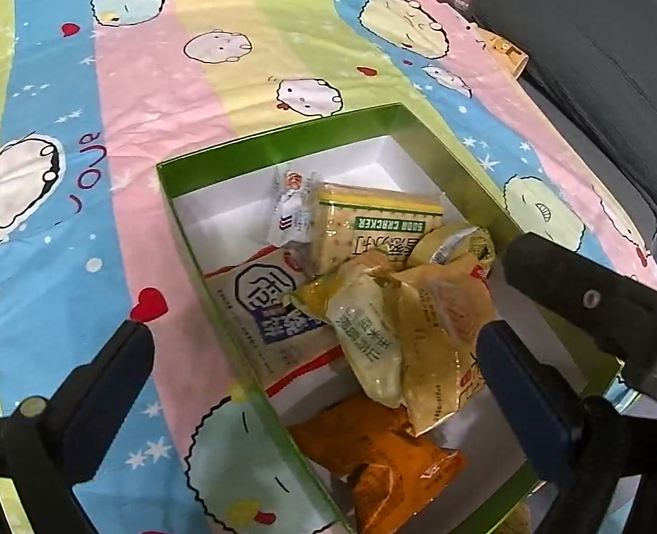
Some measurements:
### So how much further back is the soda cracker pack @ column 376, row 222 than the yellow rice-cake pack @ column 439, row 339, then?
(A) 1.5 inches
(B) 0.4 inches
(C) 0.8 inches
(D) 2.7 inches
D

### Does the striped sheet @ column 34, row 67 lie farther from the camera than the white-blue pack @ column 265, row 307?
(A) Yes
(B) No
A

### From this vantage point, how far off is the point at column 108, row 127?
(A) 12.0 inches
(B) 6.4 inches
A

